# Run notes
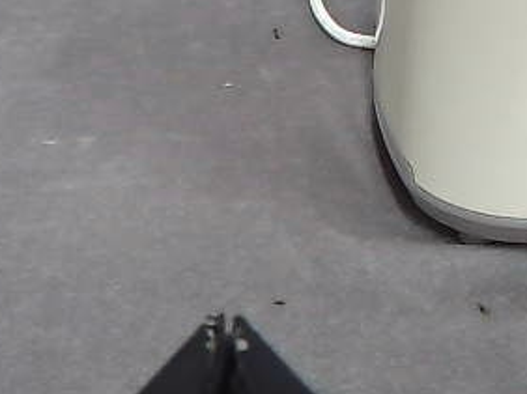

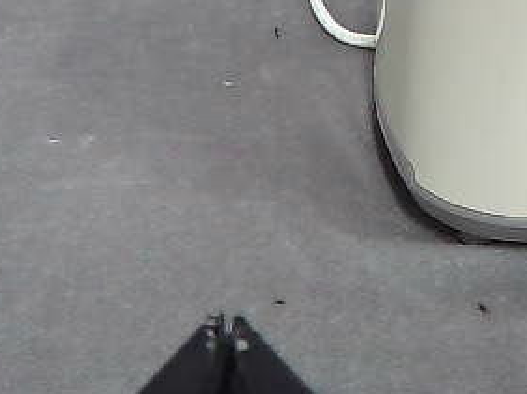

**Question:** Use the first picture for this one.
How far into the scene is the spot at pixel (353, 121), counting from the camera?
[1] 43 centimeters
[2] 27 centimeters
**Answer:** 1

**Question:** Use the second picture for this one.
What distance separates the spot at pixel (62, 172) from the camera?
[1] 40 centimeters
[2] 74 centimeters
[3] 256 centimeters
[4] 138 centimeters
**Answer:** 1

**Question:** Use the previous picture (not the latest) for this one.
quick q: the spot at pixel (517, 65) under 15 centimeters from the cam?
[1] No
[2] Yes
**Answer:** 1

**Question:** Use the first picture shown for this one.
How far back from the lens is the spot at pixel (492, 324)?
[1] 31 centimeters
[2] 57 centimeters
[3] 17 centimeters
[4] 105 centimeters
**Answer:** 1

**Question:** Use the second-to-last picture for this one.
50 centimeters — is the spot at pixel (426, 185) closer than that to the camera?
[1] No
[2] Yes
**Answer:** 2

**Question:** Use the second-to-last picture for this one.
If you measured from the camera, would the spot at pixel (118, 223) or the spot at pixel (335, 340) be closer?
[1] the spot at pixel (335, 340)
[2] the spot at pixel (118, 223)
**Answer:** 1

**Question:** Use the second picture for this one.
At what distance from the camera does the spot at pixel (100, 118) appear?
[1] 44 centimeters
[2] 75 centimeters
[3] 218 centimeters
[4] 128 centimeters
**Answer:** 1

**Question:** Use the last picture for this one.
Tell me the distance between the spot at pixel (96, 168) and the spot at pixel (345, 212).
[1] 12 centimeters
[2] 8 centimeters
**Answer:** 1

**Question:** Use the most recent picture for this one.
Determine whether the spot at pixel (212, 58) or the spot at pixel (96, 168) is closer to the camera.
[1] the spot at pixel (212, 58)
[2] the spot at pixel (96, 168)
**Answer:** 2

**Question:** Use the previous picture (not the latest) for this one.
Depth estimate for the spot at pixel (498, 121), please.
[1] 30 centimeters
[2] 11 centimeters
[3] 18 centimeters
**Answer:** 1

